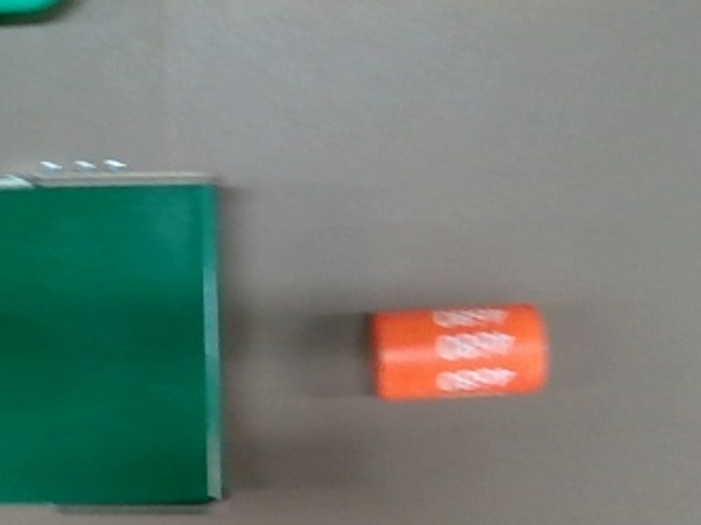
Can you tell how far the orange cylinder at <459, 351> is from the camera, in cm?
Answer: 38.1 cm.
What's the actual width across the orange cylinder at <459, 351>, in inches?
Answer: 1.7 in.
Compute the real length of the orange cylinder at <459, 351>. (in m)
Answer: 0.083 m.
